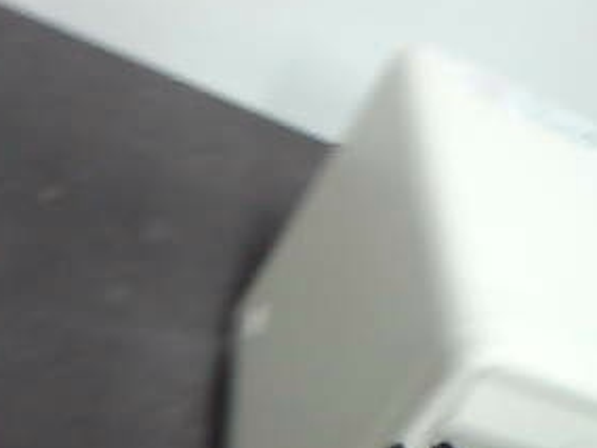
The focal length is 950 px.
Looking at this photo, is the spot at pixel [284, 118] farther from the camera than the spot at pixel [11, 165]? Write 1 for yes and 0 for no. 1
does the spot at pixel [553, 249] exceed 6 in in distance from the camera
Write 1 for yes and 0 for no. 1
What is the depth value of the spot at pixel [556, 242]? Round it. 13 in.
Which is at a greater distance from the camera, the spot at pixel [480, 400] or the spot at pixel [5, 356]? The spot at pixel [5, 356].
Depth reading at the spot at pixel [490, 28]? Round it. 28 in.
